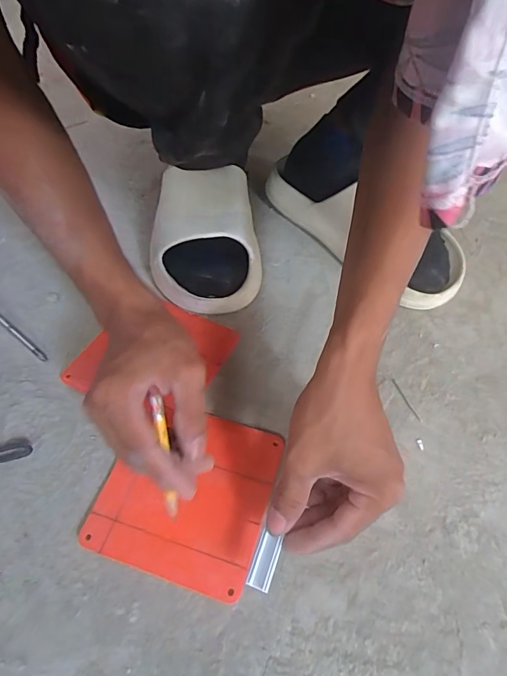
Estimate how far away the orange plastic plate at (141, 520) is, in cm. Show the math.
Edge pixels: (216, 416), (168, 581)
Physical size ≈ 13.5 cm
Apparent size = √((216 - 168)² + (581 - 416)²) = 172 px
Focal length ≈ 400 px
Distance from the camera = focal length × physical size / apparent size = 400 × 13.5 / 172 = 31.4 cm
